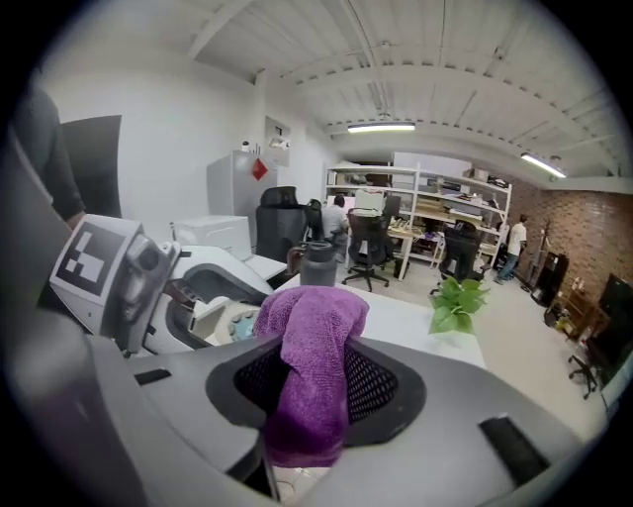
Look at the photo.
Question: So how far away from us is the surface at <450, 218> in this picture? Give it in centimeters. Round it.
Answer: 222

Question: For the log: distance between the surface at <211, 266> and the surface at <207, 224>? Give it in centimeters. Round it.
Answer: 63

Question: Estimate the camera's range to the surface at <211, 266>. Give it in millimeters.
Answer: 117

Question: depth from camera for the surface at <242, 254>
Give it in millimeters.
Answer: 788

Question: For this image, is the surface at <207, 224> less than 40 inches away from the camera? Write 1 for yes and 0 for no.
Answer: 1

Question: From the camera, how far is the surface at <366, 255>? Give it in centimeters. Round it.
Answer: 176

